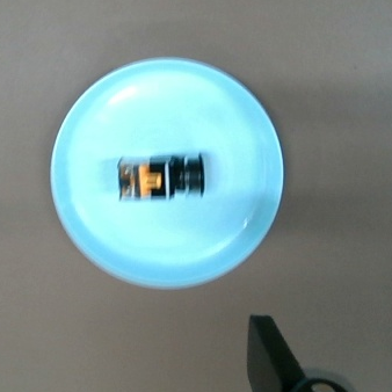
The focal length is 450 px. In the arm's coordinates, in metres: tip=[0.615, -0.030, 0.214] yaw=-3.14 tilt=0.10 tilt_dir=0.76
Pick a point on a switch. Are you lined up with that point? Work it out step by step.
Switch: at (160, 178)
Where the gripper would land: (149, 204)
Error right in the image ≈ 0.011 m
Error up in the image ≈ 0.028 m
Image right, in the arm's axes = (cos(yaw), sin(yaw)) = (cos(-3.14), sin(-3.14)) = (-1.000, -0.002)
Image up, in the arm's axes = (-sin(yaw), cos(yaw)) = (0.002, -1.000)
Move = error right · image right + error up · image up = 0.011 · (-1.000, -0.002) + 0.028 · (0.002, -1.000) = (-0.011, -0.028) m
Goal = tip + move = (0.615, -0.030) + (-0.011, -0.028) = (0.604, -0.058) m
Length of the move = √((-0.011)² + (-0.028)²) = 0.030 m
Lined up (within 0.02 m)? 0.030 ≥ 0.02, so no
